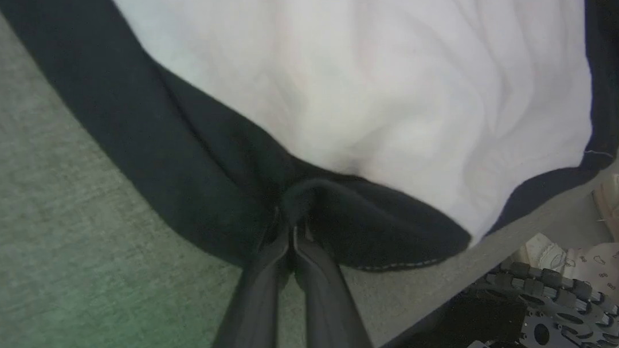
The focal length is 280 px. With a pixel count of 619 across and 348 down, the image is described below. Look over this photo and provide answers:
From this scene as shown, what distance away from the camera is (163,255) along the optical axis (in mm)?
89

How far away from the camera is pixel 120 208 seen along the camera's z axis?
84 mm

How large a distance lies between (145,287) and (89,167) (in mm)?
40

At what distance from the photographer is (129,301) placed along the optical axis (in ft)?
0.278

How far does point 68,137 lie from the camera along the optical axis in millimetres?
81

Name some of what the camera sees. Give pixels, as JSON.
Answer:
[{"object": "studded wheel", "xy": [555, 297]}]

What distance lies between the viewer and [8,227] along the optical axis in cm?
7.5

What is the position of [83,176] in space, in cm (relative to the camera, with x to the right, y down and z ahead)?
(-6.7, 0.1, 8.1)

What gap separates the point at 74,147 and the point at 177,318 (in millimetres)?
62

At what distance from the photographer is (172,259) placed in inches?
3.55

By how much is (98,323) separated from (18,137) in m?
0.059

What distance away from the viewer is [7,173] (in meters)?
0.075

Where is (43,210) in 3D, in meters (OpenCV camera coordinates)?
(-0.077, 0.011, 0.078)

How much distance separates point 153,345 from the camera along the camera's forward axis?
88 mm
